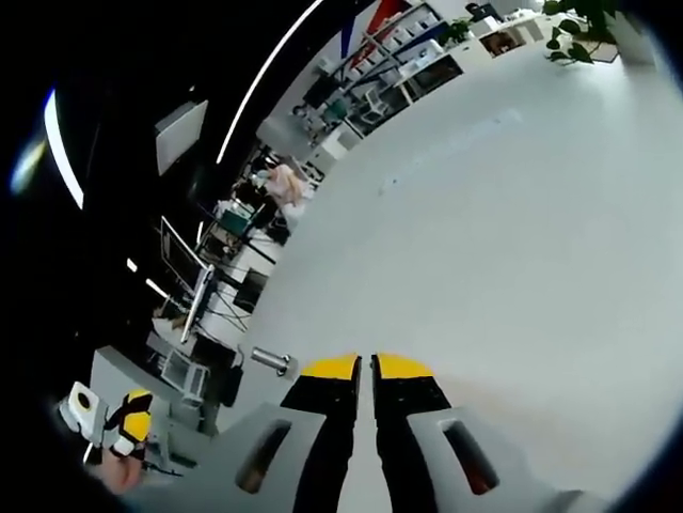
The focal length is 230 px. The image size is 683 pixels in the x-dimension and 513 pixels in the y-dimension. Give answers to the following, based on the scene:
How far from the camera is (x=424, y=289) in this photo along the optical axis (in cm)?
21.5

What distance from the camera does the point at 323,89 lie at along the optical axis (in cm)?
317.8

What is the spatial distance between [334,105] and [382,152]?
143.04 inches

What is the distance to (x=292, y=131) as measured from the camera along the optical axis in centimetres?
534.0

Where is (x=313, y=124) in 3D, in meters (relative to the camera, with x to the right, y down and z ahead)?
(-1.054, -2.822, 4.304)

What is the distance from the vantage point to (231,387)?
1.273 ft

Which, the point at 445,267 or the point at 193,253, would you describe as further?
the point at 193,253

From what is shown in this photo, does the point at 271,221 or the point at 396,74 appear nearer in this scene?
the point at 271,221

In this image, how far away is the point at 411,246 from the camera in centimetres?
26.9

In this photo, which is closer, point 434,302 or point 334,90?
point 434,302

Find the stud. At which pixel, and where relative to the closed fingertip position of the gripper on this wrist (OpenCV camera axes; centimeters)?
(272, 360), offset (-13.2, 9.2, 13.8)

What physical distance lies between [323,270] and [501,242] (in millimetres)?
308

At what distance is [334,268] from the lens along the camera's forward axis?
38.2 cm

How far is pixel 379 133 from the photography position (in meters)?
0.800

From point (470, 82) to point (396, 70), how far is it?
4900mm

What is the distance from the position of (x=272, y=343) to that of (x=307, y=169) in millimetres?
3510

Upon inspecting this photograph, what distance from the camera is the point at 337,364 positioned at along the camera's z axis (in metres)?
0.092

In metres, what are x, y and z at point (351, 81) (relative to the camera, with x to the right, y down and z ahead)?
(-0.230, -4.139, 4.300)
